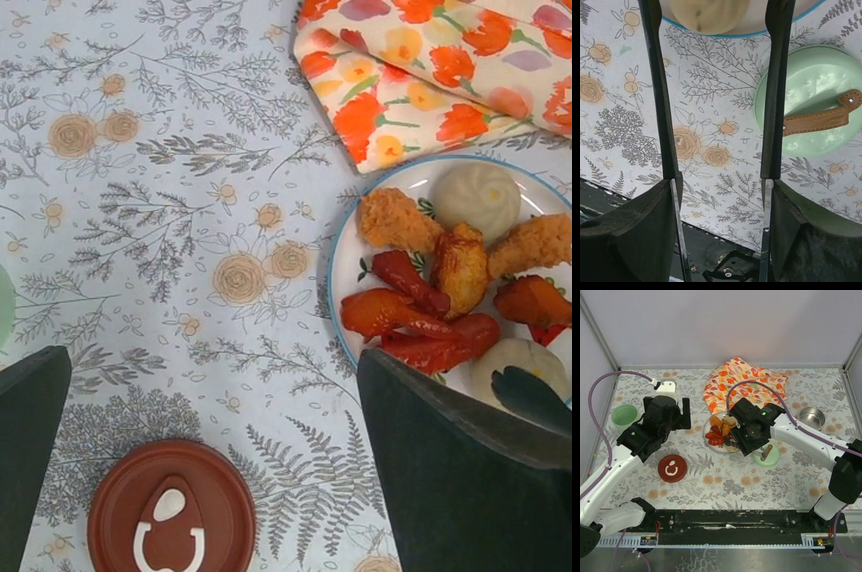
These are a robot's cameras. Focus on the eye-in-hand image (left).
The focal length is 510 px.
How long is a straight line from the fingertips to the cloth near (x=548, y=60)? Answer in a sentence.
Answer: Distance is 0.378 meters.
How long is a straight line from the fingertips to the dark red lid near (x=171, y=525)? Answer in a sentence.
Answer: Distance is 0.239 meters.
